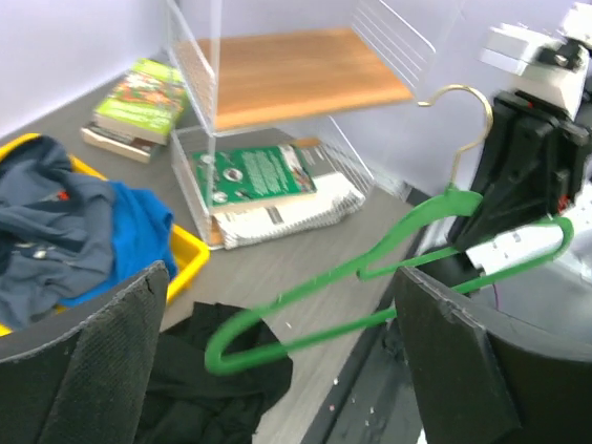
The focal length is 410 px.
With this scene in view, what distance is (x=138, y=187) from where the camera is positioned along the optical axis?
70.7 centimetres

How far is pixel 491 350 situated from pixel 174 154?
68.7cm

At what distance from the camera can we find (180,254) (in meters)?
0.616

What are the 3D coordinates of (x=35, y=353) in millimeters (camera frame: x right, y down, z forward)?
(-45, 23, 70)

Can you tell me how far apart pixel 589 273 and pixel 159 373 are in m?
0.779

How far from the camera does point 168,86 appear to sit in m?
0.805

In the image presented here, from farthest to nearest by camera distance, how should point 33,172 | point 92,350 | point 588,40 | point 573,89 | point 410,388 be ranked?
point 410,388 > point 33,172 > point 573,89 > point 588,40 > point 92,350

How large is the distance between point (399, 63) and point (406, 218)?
1.213 ft

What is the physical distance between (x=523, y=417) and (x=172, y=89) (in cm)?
83.7

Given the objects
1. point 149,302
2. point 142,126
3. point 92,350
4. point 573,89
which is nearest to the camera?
point 92,350

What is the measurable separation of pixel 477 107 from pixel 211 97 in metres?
0.505

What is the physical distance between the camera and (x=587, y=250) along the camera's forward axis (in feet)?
2.566

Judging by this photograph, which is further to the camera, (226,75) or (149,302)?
(226,75)

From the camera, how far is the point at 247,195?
2.228 feet

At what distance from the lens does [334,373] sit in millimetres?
576

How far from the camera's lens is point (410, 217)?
314 mm

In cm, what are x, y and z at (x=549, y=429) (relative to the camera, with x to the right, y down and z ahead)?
(4.0, 3.3, 6.5)

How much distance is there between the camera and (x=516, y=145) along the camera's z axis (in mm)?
303

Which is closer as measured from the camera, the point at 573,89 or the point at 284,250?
the point at 573,89

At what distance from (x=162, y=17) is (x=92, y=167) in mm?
434

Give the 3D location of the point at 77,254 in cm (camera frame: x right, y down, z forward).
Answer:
(-27.3, 4.1, 50.9)

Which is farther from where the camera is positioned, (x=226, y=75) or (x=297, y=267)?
(x=297, y=267)

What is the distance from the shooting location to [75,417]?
0.081 metres
